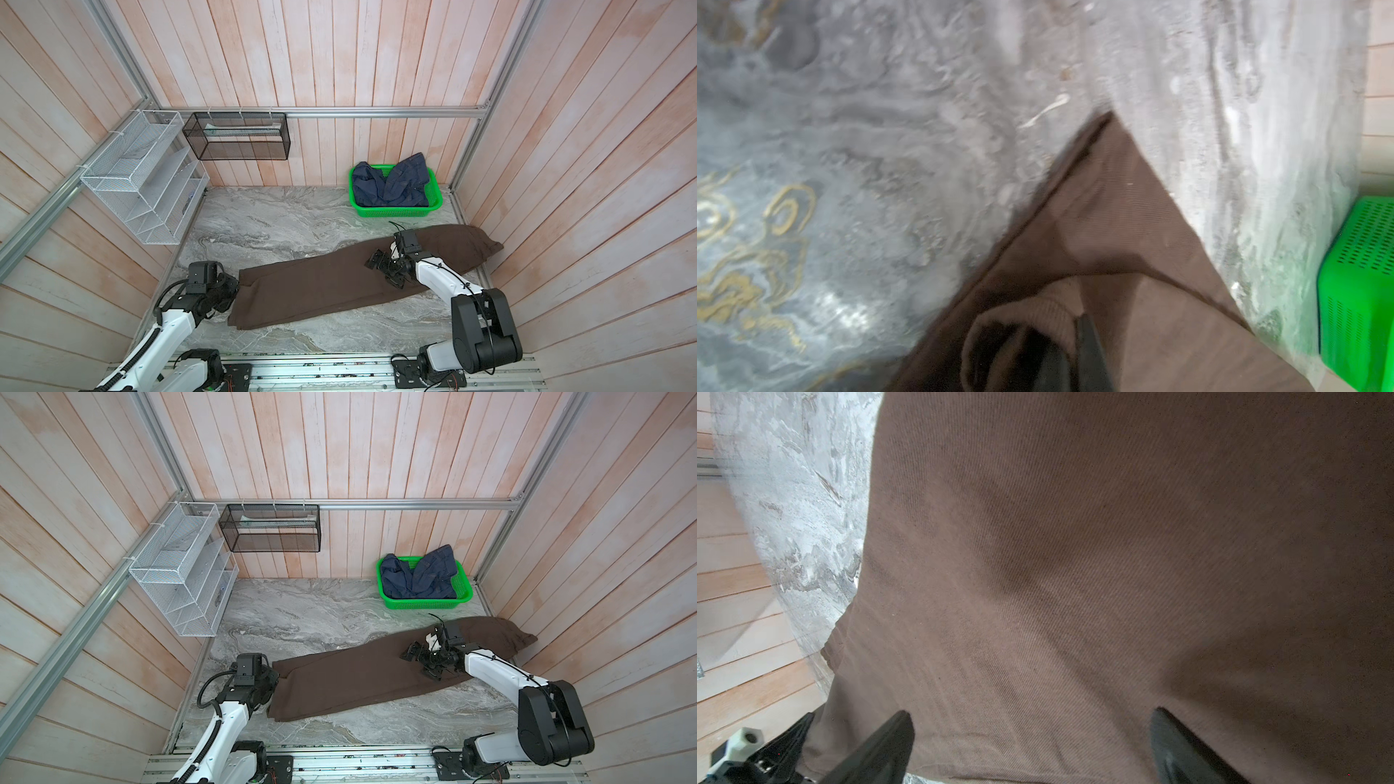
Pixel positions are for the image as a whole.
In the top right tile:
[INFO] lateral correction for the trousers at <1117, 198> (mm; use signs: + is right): +28
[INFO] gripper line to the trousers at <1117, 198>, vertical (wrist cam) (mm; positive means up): +4
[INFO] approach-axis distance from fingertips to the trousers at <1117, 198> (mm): 77
